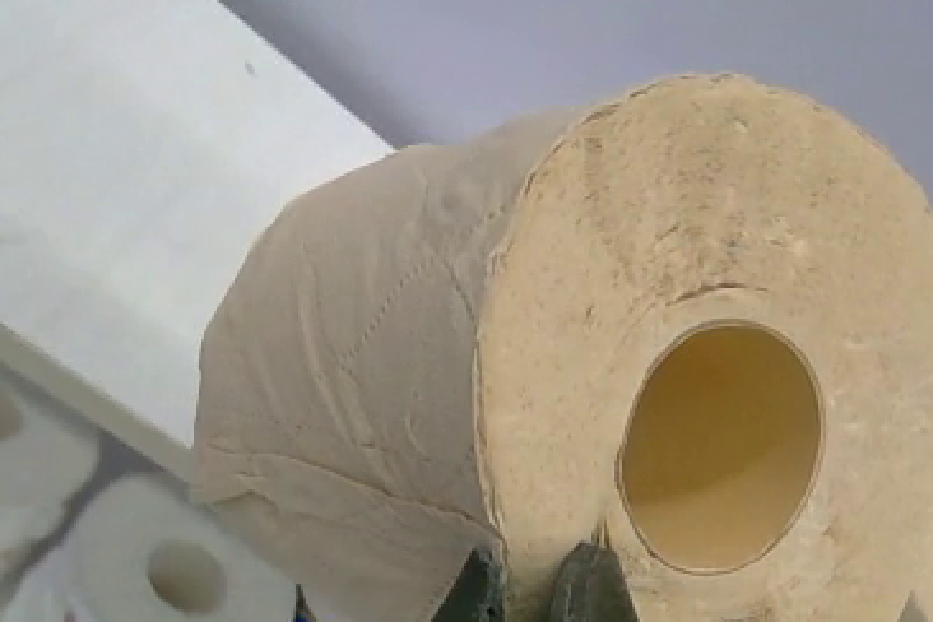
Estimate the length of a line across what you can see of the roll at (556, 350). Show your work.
True size ≈ 12.7 cm
Opposite edges: (285, 215), (925, 535)
Size in the image = sqrt((925 - 285)^2 + (535 - 215)^2) = 716 px
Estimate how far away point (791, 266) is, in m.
0.149
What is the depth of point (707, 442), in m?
0.169
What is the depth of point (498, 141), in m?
0.134
